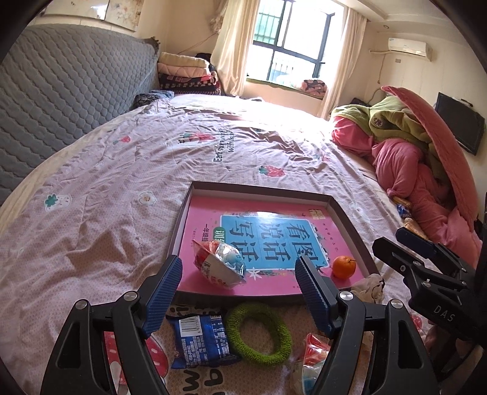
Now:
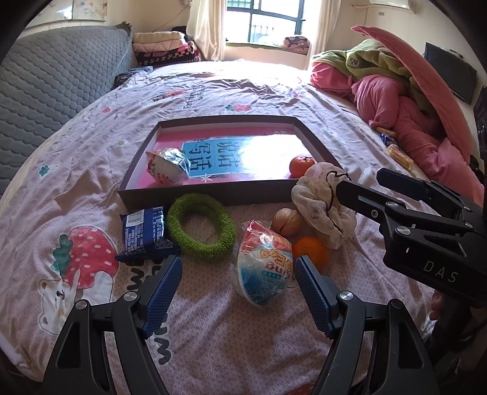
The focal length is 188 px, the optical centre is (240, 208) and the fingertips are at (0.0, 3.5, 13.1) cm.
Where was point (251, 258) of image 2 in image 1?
[312, 371]
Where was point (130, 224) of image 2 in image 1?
[186, 333]
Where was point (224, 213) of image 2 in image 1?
[282, 324]
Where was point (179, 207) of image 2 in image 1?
[239, 319]
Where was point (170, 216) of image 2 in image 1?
[231, 328]
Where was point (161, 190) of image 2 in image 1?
[218, 296]
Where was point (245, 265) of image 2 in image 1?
[308, 377]
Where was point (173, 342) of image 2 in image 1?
out of view
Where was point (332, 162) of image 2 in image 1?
[373, 269]
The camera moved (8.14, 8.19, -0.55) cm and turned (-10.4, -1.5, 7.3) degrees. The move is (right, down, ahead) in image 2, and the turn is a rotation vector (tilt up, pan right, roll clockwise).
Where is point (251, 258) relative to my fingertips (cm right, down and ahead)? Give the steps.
Same point in image 1: (312, 371)
Lens distortion: too large to triangulate
Estimated depth ≈ 14.4 cm
Right of the camera = (x − centre x) × depth ÷ focal length = (251 − 240) × 14.4 ÷ 188 = 0.8 cm
Down from the camera = (y − centre y) × depth ÷ focal length = (258 − 208) × 14.4 ÷ 188 = 3.8 cm
Offset = (right, down, depth) − fingertips = (0.8, 3.8, 14.4) − (0.0, 3.5, 13.1) = (0.8, 0.3, 1.3) cm
Between the fingers? maybe
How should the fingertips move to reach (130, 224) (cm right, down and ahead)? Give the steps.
Same point in image 1: (186, 333)
Lens distortion: too large to triangulate
Estimated depth ≈ 17.4 cm
Right of the camera ≈ -11.6 cm
Down from the camera ≈ 1.7 cm
Offset = (right, down, depth) − fingertips = (-11.6, 1.7, 17.4) − (0.0, 3.5, 13.1) = (-11.6, -1.8, 4.3) cm
Between the fingers? no
